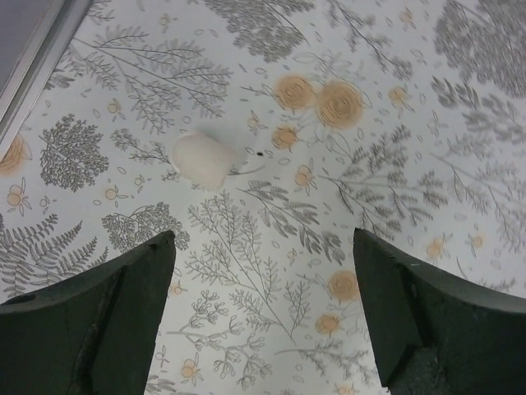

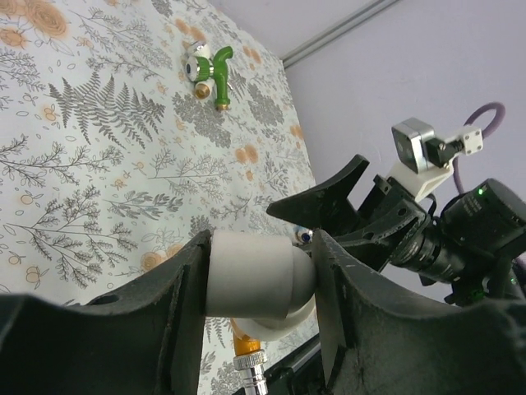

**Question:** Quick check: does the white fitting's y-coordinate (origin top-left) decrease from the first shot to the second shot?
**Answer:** no

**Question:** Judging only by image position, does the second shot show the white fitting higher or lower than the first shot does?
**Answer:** lower

